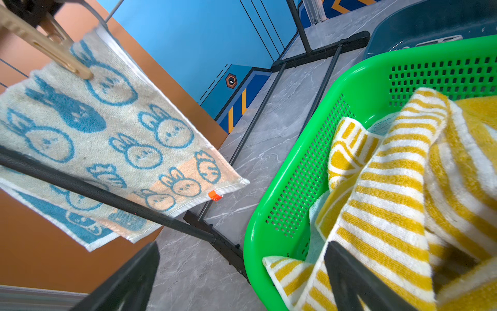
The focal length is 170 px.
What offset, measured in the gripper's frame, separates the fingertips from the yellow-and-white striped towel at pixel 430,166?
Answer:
17 cm right, 0 cm up, 8 cm forward
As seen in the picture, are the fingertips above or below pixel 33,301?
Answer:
above
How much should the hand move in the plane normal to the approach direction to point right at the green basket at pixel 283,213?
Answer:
6 cm right, 12 cm down
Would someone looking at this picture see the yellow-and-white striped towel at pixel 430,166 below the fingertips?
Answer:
no
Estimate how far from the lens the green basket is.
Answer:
28 cm
